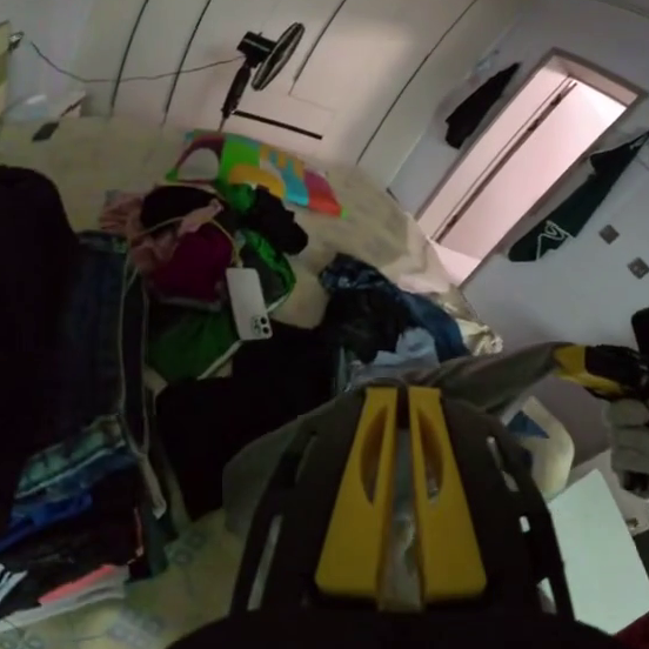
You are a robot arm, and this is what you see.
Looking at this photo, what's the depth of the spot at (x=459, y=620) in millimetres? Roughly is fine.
approx. 37 mm
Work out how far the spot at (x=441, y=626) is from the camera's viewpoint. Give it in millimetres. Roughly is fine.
approx. 37 mm
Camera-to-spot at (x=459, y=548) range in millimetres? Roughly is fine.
approx. 55 mm
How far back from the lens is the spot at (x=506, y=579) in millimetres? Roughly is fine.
approx. 45 mm
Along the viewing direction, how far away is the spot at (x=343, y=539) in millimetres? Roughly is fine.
approx. 63 mm
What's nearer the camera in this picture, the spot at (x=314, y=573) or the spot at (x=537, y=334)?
the spot at (x=314, y=573)
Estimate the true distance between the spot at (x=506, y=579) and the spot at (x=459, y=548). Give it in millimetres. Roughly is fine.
approx. 12 mm
